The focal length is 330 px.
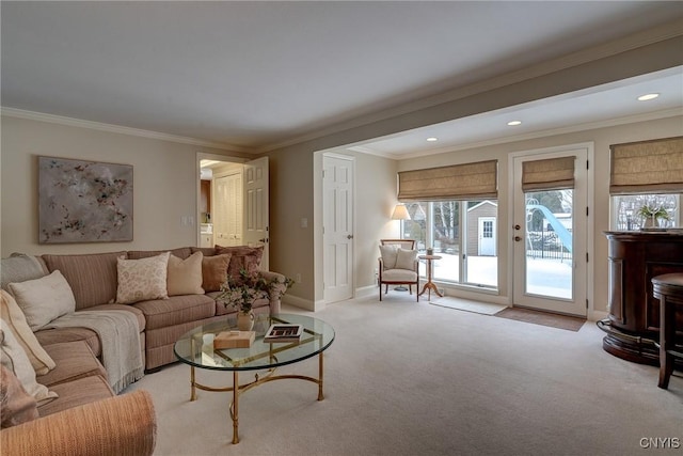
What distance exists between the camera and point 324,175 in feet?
15.7

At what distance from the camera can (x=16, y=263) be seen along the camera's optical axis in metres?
2.40

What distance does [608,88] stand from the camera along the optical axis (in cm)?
235

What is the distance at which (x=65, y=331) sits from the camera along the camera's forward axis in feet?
6.83

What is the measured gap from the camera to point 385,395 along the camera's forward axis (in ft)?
7.52

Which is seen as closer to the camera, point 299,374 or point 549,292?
point 299,374

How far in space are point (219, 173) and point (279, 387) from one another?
5.10 meters

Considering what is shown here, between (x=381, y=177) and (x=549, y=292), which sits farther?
(x=381, y=177)

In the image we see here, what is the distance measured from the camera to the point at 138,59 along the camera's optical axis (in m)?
2.43

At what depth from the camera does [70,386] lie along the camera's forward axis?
4.93ft

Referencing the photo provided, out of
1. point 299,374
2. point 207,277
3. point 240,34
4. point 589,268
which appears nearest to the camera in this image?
point 240,34

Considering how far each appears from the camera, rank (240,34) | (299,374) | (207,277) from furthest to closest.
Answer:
(207,277) > (299,374) > (240,34)

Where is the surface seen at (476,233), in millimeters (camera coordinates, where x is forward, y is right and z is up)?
(5152, 2091, -83)

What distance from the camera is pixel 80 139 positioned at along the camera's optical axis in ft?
12.7

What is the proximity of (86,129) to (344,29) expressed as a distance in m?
3.53

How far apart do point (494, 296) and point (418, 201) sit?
1910mm

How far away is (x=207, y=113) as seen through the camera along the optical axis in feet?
12.0

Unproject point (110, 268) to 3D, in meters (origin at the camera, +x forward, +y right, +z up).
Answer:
(2.94, -2.04, -0.36)

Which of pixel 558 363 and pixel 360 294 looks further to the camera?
pixel 360 294

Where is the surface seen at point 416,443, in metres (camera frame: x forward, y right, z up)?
(1.80, 0.41, -1.17)

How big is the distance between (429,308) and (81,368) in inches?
153

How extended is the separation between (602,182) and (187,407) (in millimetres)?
4765

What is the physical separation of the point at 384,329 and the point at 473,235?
2406mm
